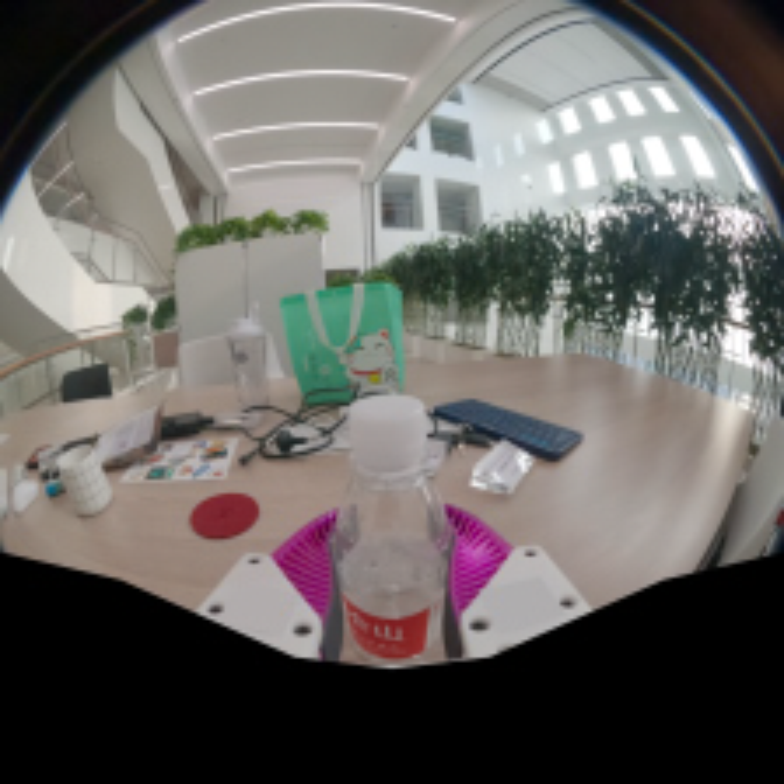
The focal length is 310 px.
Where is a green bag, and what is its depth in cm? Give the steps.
Pixel: (344, 337)
Endpoints: (290, 351), (401, 335)
Apparent size = √((401 − 290)² + (351 − 335)²) = 112 px
True size ≈ 24.0 cm
Depth = focal length × true size / apparent size = 310 × 24.0 / 112 = 66.4 cm
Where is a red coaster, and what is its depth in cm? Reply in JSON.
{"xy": [225, 516], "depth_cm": 28.4}
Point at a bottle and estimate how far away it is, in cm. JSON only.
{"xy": [393, 540], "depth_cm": 9.6}
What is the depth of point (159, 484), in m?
0.323
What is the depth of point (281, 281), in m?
2.680
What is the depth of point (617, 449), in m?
0.390
